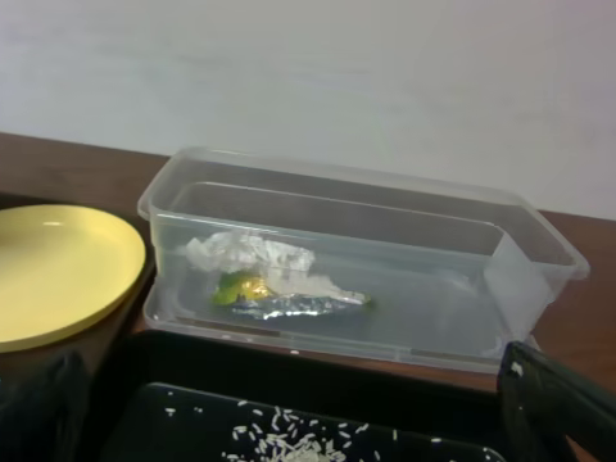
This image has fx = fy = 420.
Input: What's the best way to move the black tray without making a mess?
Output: Keep it level and move slowly.
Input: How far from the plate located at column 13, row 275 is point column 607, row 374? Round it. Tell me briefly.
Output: It's about 20 in.
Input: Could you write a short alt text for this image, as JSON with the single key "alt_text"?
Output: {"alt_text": "See-through plastic box holding crumpled wrappers on a brown table, with a yellow dish to the left and a black tray in front"}
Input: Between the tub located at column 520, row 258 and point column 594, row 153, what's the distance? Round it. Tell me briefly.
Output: Best guess: 13 in.
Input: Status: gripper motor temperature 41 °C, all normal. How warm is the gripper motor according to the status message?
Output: The gripper motor is at 41 °C.
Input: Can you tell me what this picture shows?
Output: A clear plastic container with some crumpled wrappers in it sits on a dark wooden surface, next to a round yellow dish and behind a black tray scattered with small white pieces.
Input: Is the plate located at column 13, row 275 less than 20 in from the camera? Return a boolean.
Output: True
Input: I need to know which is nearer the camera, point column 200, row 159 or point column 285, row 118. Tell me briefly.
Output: Going with point column 200, row 159.
